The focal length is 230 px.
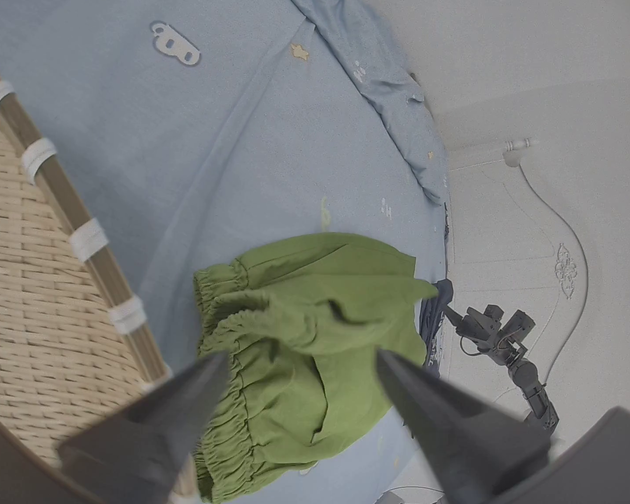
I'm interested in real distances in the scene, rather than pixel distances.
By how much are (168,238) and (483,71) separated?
184.7cm

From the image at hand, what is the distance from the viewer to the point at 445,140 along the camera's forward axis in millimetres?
1297

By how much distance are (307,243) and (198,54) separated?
0.653ft

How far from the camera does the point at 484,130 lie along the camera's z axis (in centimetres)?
112.2

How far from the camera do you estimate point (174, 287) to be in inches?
5.00

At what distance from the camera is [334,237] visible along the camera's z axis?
0.821 ft

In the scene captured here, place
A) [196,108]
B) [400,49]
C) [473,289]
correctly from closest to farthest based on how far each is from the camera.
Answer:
[196,108]
[400,49]
[473,289]

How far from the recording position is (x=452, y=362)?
853mm

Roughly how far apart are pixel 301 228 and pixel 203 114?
0.137 metres

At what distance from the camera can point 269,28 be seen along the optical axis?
0.202 meters

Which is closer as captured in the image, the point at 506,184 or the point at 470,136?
the point at 506,184

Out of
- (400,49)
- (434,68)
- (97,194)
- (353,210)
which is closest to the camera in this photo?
(97,194)

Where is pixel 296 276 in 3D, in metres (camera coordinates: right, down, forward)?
(-0.016, 0.021, 0.202)

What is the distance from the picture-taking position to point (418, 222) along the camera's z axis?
640 mm

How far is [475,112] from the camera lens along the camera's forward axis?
1199 mm

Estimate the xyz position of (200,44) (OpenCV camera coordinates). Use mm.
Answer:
(-98, -180, 137)

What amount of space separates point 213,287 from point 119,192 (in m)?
0.084

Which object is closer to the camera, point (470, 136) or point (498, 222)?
point (498, 222)

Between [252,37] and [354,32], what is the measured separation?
0.273 m

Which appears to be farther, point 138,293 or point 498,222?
point 498,222

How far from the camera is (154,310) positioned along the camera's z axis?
115mm

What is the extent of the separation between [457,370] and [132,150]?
117.1cm

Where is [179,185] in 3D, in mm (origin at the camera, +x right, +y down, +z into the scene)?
(-89, -43, 131)
